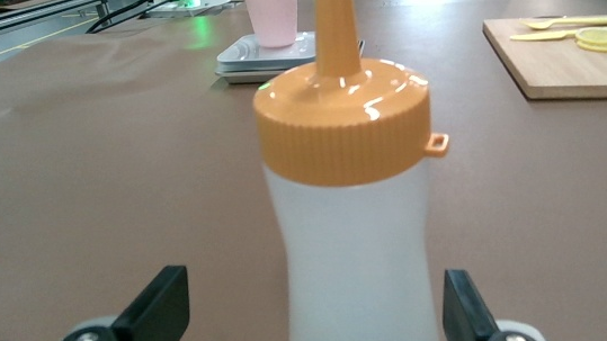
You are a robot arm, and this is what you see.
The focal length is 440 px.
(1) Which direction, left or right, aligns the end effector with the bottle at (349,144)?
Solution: right
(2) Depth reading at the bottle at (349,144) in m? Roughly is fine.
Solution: 0.11m
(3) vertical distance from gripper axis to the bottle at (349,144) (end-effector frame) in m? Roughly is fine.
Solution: 0.06m up
